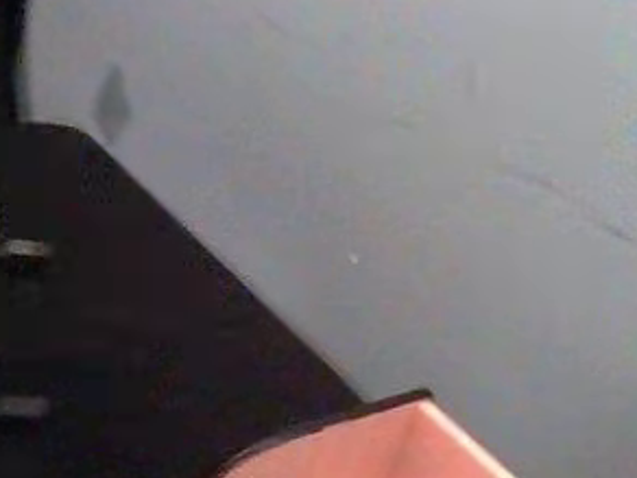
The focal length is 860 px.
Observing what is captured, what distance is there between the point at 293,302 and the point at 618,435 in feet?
0.824

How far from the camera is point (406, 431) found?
1.104 feet

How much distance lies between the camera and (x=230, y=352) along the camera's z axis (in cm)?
56.7

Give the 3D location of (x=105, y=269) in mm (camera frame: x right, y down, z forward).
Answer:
(-157, 22, 623)

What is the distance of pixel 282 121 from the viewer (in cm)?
58.0

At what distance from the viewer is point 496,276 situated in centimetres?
45.7

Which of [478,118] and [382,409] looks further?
[478,118]

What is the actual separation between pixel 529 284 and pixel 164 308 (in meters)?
0.259

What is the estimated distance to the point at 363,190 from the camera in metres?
0.528

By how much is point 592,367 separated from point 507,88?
0.137 meters

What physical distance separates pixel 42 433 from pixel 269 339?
18.1 cm

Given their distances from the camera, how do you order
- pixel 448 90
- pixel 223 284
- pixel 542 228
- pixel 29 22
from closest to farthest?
pixel 542 228
pixel 448 90
pixel 223 284
pixel 29 22

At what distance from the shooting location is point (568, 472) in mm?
439

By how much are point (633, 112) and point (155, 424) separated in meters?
0.291

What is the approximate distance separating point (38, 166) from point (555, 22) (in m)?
0.482

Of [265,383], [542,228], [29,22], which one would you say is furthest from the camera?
[29,22]

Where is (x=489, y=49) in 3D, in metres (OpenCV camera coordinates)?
(0.079, -0.089, 0.439)

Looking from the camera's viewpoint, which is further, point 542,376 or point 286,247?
point 286,247

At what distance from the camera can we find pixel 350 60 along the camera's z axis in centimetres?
51.8

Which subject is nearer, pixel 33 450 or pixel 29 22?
pixel 33 450

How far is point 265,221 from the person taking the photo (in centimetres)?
61.6

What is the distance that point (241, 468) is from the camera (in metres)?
0.287

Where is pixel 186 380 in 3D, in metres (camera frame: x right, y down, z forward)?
(-0.083, 0.089, 0.531)
